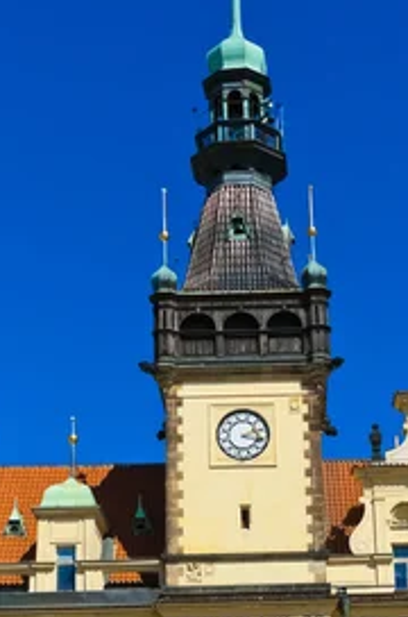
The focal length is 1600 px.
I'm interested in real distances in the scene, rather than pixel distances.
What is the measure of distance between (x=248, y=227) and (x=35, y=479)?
407 inches

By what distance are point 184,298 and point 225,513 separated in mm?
6740

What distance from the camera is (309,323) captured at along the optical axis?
47114 millimetres

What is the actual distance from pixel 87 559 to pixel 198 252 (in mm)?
10434

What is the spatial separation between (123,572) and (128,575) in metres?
0.17

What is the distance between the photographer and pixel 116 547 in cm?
4675

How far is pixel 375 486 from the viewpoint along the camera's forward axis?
4535 cm

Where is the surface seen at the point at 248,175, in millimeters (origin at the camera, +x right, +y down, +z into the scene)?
(1415, -4206, 51664)

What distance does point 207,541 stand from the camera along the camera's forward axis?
44644 mm

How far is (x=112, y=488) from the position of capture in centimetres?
4949

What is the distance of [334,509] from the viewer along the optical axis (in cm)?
4756

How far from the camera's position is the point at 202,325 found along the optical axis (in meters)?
47.5

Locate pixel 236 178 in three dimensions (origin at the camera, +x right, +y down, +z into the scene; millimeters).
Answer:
(1052, -4123, 51542)

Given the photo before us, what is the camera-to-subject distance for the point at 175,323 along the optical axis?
47.4 meters

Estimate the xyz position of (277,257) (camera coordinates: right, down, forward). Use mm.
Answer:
(2264, -1557, 49516)

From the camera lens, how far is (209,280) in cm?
4860

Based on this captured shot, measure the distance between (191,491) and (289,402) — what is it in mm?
3848

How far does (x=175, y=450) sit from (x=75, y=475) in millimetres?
5424
